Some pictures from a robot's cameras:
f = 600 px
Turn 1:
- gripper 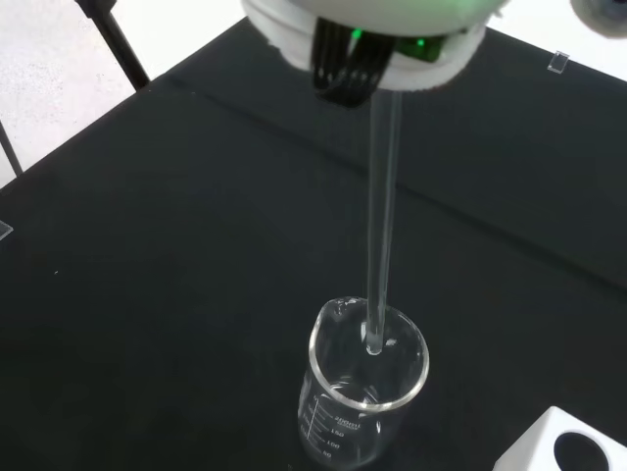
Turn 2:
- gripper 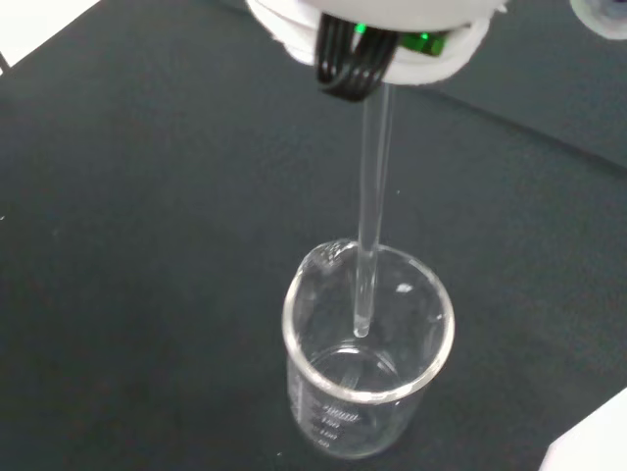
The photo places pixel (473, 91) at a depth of 46 centimeters.
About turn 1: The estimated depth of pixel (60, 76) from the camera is 161 centimeters.
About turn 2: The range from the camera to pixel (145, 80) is 45 centimeters.
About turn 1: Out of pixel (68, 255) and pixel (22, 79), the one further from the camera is pixel (22, 79).
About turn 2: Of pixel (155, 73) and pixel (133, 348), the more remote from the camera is pixel (155, 73).
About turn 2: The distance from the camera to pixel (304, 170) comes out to 41 centimeters.
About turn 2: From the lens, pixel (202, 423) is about 31 centimeters away.
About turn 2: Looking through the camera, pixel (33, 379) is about 32 centimeters away.
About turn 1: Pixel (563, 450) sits 32 centimeters from the camera.
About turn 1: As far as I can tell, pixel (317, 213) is 53 centimeters from the camera.
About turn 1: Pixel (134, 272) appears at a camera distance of 46 centimeters.
